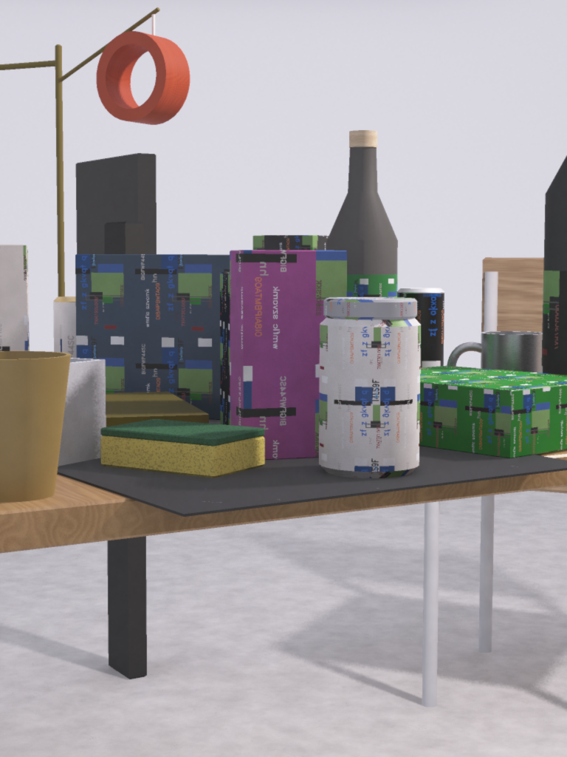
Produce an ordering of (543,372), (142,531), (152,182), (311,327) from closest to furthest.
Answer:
1. (142,531)
2. (311,327)
3. (543,372)
4. (152,182)

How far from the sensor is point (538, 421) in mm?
1100

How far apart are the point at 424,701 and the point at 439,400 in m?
1.476

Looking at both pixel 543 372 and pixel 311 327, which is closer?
pixel 311 327

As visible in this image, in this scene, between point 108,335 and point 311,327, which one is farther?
point 108,335

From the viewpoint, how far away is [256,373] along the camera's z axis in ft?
3.467

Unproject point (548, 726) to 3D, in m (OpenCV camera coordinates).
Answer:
(0.483, 0.633, 2.370)

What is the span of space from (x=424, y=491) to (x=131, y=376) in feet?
1.410

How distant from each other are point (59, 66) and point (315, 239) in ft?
1.464

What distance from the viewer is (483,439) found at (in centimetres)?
109.7

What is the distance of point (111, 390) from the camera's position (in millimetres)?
1366

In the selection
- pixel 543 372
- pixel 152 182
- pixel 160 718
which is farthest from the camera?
pixel 152 182

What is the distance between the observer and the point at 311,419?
107.5cm

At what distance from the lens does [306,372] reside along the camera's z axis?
1.070 metres

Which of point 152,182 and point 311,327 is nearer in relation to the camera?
point 311,327

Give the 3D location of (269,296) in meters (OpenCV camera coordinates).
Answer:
(-0.011, -0.066, 1.055)

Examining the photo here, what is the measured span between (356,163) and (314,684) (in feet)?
4.863

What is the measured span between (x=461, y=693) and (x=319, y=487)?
1729mm

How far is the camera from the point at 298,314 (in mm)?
1063

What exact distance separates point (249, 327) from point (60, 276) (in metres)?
0.690

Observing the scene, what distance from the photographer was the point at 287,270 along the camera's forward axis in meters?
1.057

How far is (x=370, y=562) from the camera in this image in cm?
364.4

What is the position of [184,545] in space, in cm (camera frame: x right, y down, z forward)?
(-29.2, 49.5, 385.3)
